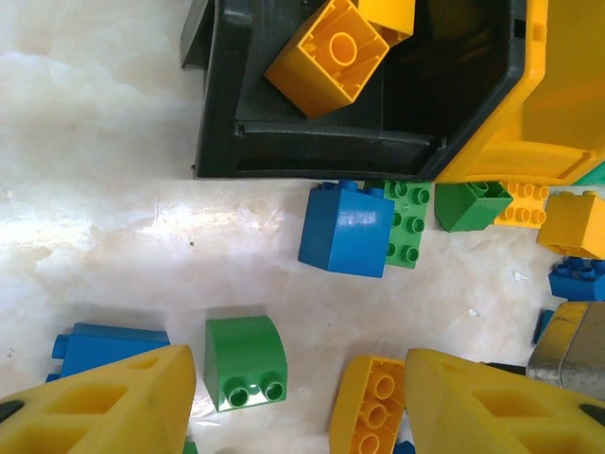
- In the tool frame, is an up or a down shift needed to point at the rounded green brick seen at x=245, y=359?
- Down.
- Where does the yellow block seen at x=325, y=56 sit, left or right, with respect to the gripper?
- Right.
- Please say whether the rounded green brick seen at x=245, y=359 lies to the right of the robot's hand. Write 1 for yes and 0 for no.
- 0
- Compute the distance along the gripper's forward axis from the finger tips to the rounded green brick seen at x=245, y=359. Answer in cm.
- 5.1 cm.
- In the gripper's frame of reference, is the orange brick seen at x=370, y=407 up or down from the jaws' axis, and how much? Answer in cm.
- Down 9.9 cm.
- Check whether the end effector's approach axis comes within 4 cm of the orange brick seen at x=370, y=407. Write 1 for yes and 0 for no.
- 0
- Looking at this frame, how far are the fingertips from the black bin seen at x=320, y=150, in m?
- 0.092 m.
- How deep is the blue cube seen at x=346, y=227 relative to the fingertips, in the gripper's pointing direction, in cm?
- 8.6 cm.
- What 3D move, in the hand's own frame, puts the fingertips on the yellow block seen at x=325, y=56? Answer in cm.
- Right 1.0 cm, up 6.9 cm, forward 9.7 cm.
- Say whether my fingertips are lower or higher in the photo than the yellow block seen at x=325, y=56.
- Lower.
